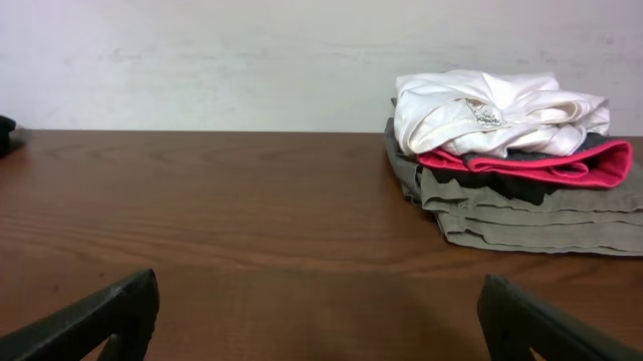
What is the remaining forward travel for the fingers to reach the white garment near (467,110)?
Approx. 29.0 cm

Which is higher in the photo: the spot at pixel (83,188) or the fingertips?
The spot at pixel (83,188)

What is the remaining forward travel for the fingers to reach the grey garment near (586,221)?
Approx. 20.6 cm

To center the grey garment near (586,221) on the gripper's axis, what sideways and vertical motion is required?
26.6 cm right, 10.1 cm down

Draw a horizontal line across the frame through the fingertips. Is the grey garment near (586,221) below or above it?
Above

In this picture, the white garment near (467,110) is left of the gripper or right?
Right

